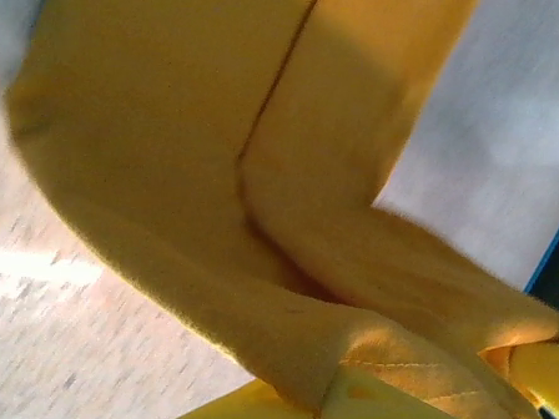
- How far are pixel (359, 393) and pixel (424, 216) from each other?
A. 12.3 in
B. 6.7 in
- A
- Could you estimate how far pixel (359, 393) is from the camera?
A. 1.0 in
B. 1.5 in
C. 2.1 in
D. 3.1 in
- D
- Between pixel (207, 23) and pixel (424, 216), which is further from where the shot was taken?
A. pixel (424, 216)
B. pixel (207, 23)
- A
